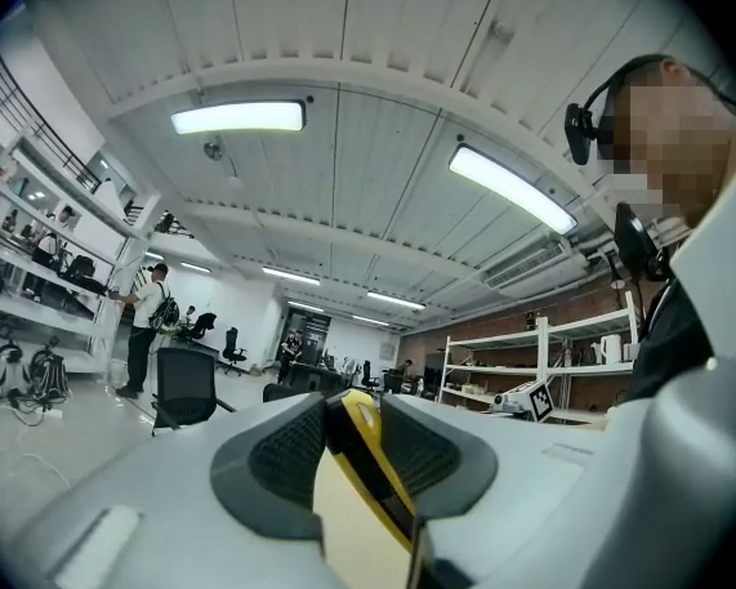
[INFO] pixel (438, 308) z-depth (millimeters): 4759
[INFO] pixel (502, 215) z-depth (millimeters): 1788
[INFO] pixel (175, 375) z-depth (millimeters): 847
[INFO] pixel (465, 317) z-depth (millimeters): 4135
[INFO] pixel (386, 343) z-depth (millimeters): 5313
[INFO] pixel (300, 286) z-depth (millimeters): 4607
